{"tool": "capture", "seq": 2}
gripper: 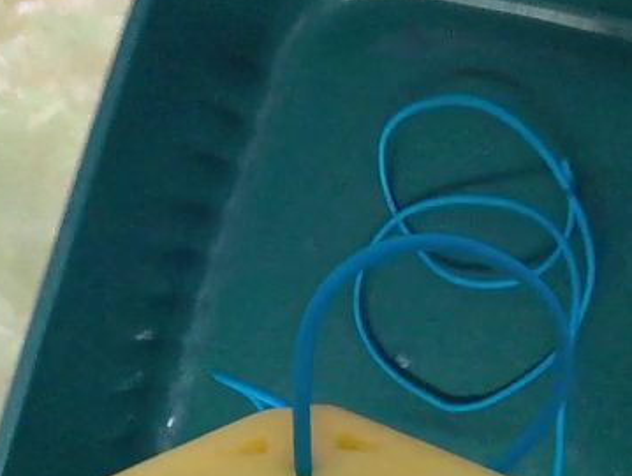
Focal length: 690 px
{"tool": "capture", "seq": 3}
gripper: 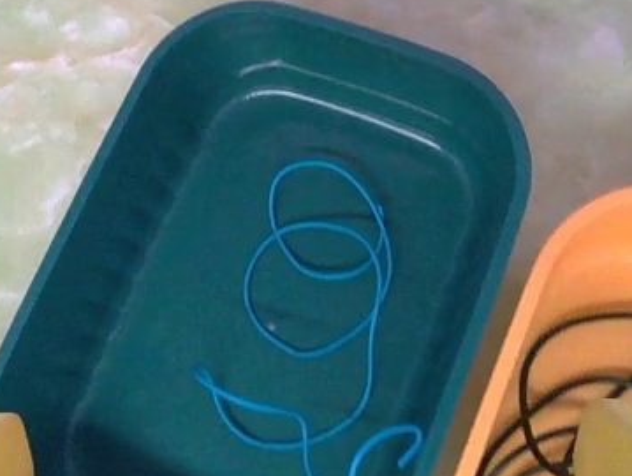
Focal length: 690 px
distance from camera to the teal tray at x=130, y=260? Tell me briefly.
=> Roughly 0.319 m.
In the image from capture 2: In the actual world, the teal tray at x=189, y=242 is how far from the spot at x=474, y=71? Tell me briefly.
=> Around 0.101 m.
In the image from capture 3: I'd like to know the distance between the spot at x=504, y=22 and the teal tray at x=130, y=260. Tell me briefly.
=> They're about 0.214 m apart.
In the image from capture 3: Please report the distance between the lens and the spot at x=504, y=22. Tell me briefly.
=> 0.333 m from the camera.
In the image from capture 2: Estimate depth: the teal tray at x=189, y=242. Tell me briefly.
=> The teal tray at x=189, y=242 sits about 0.215 m away.
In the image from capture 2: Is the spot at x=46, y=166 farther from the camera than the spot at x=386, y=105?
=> yes
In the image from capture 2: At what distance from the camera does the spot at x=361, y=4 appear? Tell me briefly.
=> Maybe 0.206 m.
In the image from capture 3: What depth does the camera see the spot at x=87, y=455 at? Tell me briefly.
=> Somewhere near 0.315 m.
